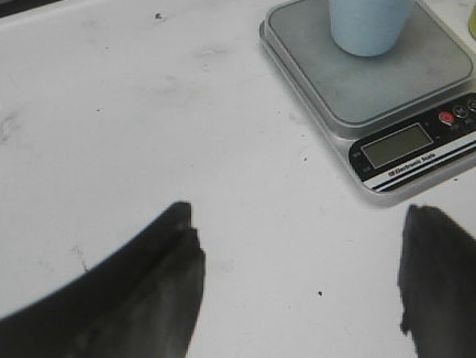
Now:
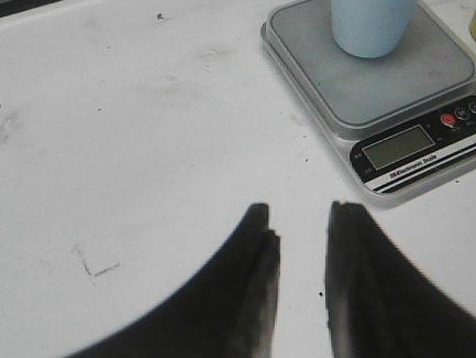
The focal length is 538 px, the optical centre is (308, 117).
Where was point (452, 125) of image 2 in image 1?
[450, 123]
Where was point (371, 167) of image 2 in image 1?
[369, 166]
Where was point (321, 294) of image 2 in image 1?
[321, 293]
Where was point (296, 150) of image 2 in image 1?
[295, 149]
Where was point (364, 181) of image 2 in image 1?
[362, 180]
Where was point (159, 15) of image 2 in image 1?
[158, 15]
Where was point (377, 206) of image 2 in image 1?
[376, 205]
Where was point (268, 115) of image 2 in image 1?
[267, 114]
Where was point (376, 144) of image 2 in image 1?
[374, 143]
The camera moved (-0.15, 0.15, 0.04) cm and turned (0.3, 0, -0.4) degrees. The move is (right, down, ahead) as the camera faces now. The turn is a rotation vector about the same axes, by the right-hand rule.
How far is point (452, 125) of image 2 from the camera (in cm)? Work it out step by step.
Same point in image 1: (450, 123)
Lens distortion: small
With the camera's turn undone = (450, 123) rotated by (-0.3, 0, 0.4) degrees = (450, 127)
Parallax in x = 450 - 452 = -2 px, too small to triangulate
Depth by eye ≈ 42.6 cm
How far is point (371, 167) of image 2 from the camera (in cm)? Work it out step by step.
Same point in image 1: (369, 166)
Lens distortion: small
With the camera's turn undone = (369, 166) rotated by (-0.3, 0, 0.4) degrees = (369, 169)
Parallax in x = 369 - 371 = -2 px, too small to triangulate
Depth by eye ≈ 39.7 cm
